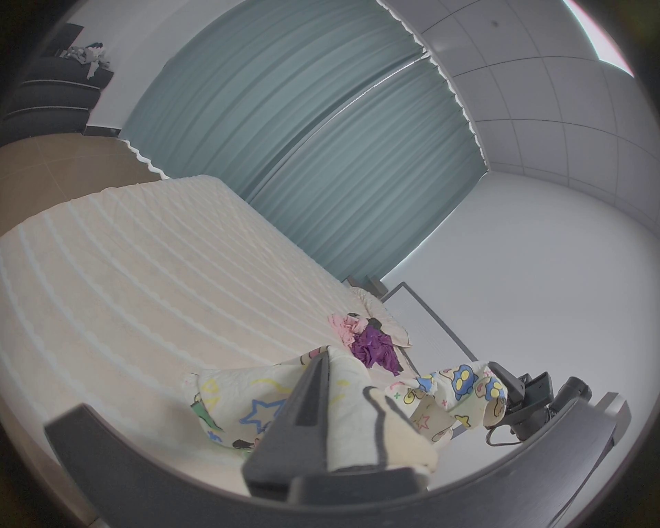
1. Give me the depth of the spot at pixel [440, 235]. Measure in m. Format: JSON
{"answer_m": 1.95}
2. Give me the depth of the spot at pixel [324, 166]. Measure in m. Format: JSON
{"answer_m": 1.50}
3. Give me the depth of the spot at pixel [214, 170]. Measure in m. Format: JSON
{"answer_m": 1.30}
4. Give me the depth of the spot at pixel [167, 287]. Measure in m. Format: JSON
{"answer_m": 0.31}
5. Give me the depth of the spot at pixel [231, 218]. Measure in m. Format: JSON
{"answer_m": 0.82}
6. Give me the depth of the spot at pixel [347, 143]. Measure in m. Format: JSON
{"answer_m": 1.43}
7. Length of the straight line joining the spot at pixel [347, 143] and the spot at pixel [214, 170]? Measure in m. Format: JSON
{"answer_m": 1.21}
